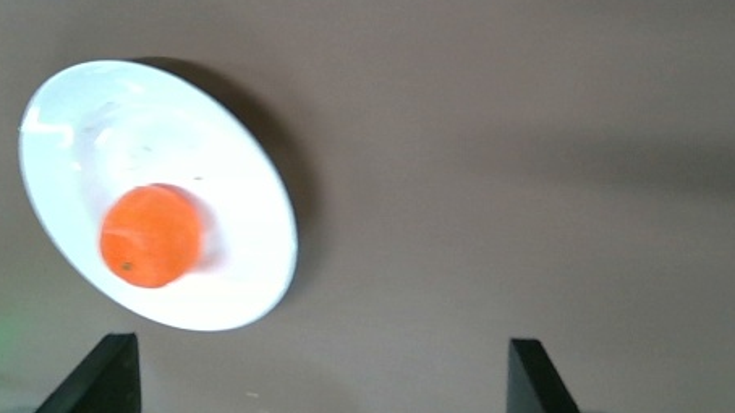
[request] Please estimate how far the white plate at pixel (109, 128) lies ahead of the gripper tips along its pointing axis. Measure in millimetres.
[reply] 297 millimetres
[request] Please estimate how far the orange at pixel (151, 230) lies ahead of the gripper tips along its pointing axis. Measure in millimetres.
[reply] 267 millimetres
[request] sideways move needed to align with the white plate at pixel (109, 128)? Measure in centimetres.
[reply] left by 17.6 centimetres
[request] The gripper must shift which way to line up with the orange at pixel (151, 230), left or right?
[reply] left
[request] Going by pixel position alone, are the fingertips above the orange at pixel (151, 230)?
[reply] no
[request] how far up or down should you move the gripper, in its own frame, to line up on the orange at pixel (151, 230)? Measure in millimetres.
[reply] down by 45 millimetres
